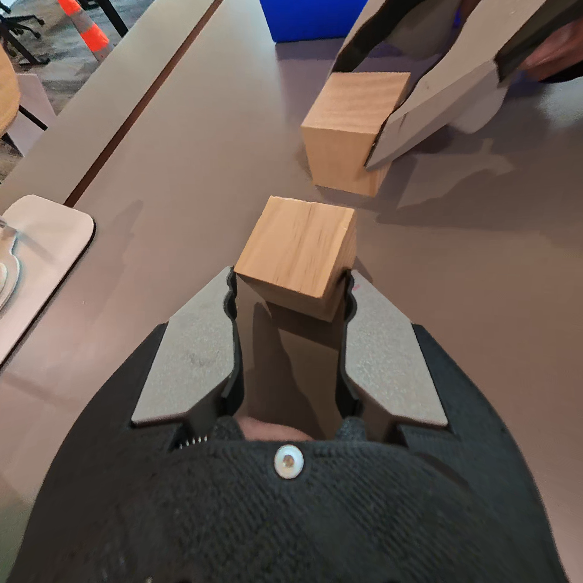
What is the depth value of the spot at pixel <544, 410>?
About 11.6 cm.
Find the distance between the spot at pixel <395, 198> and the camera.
About 17.6 cm.
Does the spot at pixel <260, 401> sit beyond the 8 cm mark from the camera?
Yep.
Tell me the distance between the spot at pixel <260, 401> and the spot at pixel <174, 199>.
About 20.2 cm.
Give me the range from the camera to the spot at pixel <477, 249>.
About 15.0 cm.
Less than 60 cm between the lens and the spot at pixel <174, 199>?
Yep.
